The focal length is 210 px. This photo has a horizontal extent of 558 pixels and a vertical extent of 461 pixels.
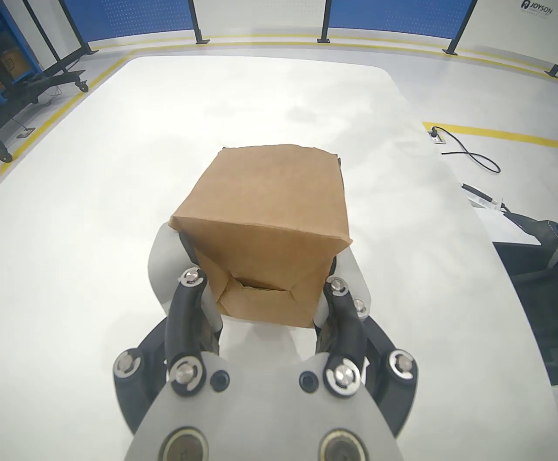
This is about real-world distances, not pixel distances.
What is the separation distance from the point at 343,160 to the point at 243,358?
25.1 centimetres

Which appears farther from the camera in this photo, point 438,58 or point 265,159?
point 438,58

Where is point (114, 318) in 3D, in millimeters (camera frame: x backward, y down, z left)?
(-158, 65, 119)

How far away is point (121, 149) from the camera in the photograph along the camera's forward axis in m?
0.276

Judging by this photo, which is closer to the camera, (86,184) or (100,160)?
(86,184)

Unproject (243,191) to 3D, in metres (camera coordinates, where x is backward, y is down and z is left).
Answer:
(-0.101, -0.021, 0.011)

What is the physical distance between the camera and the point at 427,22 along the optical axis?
6.552 ft

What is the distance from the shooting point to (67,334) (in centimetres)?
14.9

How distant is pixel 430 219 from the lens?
219 millimetres

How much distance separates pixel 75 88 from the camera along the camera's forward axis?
6.030 feet

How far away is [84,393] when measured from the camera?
0.129 m

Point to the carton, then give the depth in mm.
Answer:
(266, 210), 91 mm

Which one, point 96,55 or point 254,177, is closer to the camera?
point 254,177

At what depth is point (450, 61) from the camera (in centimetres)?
201.2

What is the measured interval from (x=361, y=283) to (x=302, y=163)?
0.234 feet

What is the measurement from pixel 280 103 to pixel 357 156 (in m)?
0.170

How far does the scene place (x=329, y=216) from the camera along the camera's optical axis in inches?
3.47

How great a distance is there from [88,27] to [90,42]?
0.178 metres
